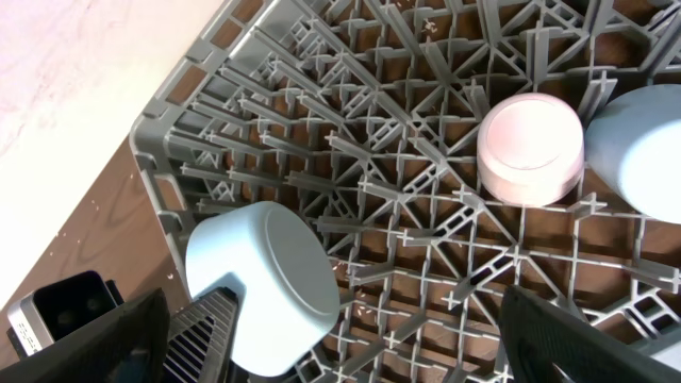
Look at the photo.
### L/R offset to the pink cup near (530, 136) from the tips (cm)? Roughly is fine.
11 cm right

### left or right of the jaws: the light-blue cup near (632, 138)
right

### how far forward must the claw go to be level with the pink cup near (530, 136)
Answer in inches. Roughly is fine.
5 in

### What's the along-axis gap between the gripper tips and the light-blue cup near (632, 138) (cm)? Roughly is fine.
11 cm

